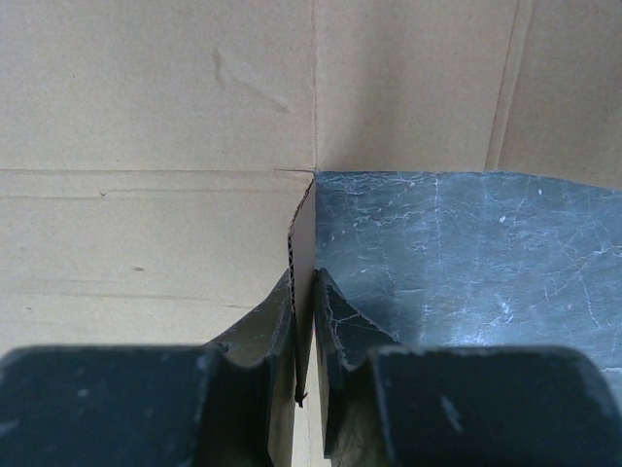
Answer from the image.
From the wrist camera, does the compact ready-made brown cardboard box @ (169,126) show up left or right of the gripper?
Left

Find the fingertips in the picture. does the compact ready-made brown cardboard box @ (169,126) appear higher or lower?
Higher

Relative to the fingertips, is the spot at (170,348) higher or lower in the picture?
Lower

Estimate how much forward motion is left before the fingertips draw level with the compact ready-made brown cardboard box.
Roughly 3.8 cm

